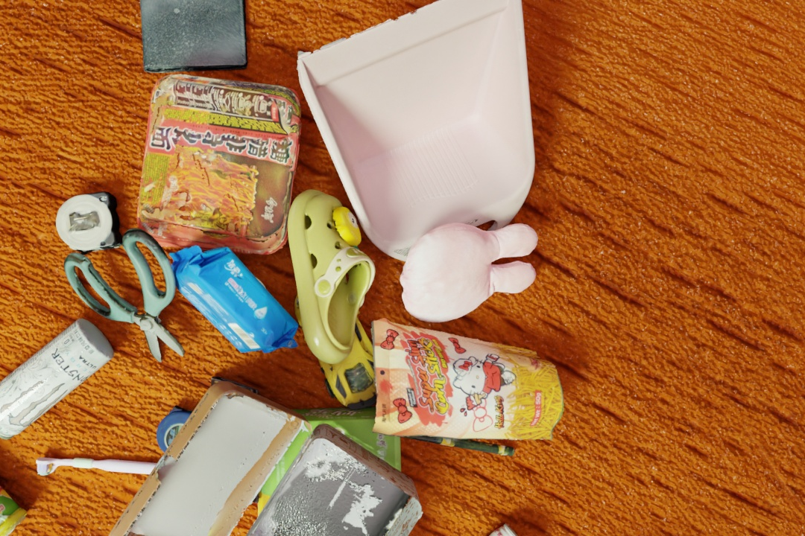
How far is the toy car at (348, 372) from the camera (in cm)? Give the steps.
Edge pixels: (357, 319), (363, 408)
Actual size across the view ≈ 10.2 cm
Size in the image = sqrt((363 - 357)^2 + (408 - 319)^2) = 89 px
Focal length ≈ 680 px
Distance = focal length * actual size / size in the image = 680 * 10.2 / 89 = 77.9 cm
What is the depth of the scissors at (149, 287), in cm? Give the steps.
Edge pixels: (129, 229), (182, 355)
Actual size across the view ≈ 14.9 cm
Size in the image = sqrt((182 - 129)^2 + (355 - 229)^2) = 137 px
Distance = focal length * actual size / size in the image = 680 * 14.9 / 137 = 74.0 cm
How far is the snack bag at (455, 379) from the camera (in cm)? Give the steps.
Edge pixels: (375, 377), (560, 383)
Actual size across the view ≈ 20.2 cm
Size in the image = sqrt((560 - 375)^2 + (383 - 377)^2) = 185 px
Distance = focal length * actual size / size in the image = 680 * 20.2 / 185 = 74.2 cm
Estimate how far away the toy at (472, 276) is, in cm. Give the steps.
Edge pixels: (401, 273), (536, 273)
Actual size across the view ≈ 15.1 cm
Size in the image = 536 - 401 = 135 px
Distance = focal length * actual size / size in the image = 680 * 15.1 / 135 = 76.1 cm
